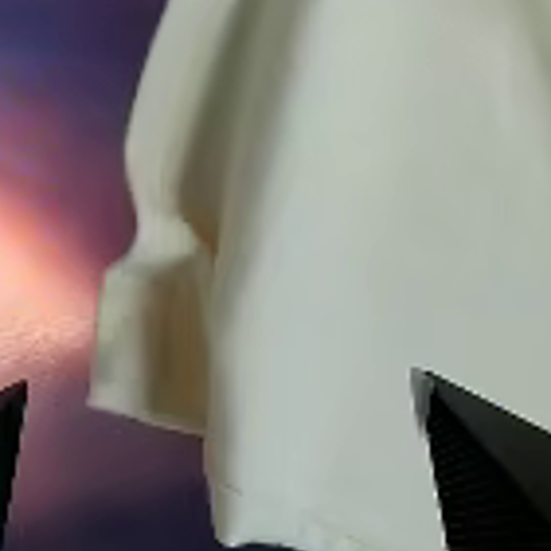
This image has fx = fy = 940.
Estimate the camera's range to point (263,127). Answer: Roughly 0.266 metres
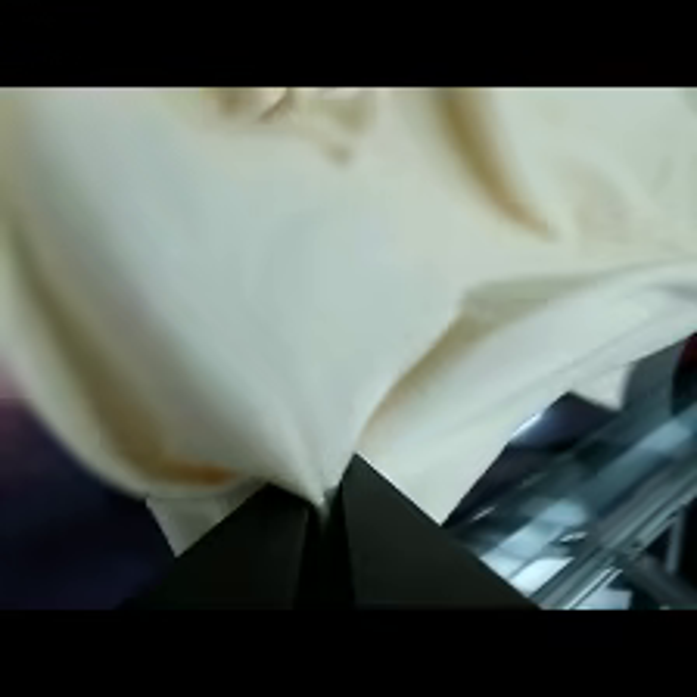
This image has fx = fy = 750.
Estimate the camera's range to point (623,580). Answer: Roughly 0.672 metres
